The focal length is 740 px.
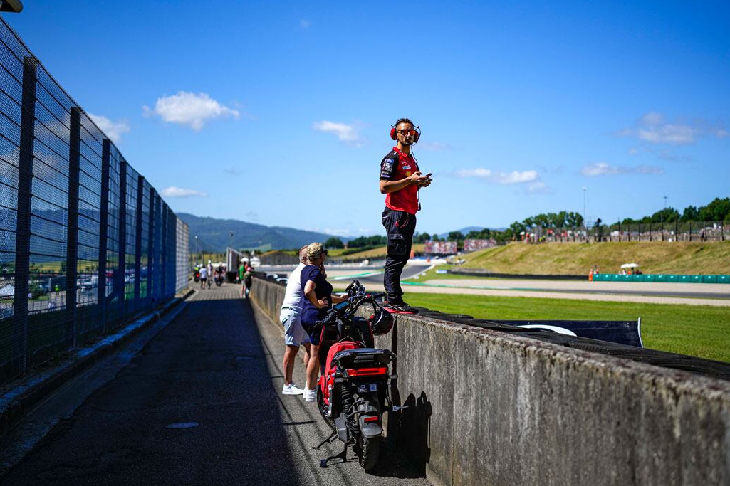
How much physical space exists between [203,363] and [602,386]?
32.2ft

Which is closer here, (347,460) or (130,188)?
(347,460)

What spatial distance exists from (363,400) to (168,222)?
84.7ft

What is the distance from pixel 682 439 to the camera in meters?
2.46

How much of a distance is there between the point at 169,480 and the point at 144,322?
44.6 feet

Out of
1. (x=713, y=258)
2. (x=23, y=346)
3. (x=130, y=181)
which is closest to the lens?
(x=23, y=346)

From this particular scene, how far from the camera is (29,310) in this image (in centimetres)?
862

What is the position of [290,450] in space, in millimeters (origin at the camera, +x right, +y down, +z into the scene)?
(-609, 1707, 6234)

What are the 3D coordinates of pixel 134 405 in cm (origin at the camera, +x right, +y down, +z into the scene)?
(-251, 177, 835)

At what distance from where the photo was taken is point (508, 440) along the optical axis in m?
3.96

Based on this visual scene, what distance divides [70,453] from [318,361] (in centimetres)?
236

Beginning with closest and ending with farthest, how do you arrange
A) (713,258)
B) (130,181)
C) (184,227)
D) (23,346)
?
(23,346), (130,181), (184,227), (713,258)

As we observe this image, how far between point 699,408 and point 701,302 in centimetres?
2665

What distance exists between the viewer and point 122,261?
16.2m

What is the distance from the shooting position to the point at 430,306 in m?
25.0

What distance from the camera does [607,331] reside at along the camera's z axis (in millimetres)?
8983

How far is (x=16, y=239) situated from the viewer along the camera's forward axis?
26.4 ft

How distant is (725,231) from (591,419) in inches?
2935

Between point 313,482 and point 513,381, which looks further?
point 313,482

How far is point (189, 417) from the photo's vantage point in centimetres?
769

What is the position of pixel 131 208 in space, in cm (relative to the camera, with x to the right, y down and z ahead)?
(-559, -85, 1813)

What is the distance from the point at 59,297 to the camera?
10427 millimetres

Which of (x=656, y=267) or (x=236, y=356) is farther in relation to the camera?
(x=656, y=267)
